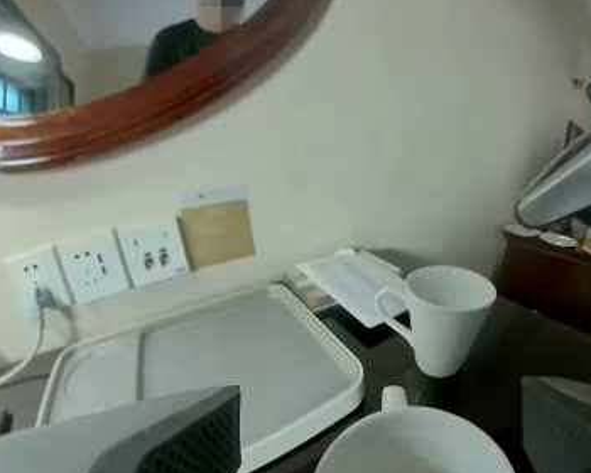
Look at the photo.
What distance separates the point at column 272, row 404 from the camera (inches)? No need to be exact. The camera is 8 in from the point at column 272, row 404.
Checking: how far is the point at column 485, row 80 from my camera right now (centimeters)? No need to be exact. It's roughly 57 cm from the lens.
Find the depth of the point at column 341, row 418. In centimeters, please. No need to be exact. Somewhere near 19 cm.
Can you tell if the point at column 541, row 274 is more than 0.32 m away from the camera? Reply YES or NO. YES.
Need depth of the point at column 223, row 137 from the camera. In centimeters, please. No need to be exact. Around 40 cm.
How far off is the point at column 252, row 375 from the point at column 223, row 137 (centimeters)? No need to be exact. Approximately 33 cm.
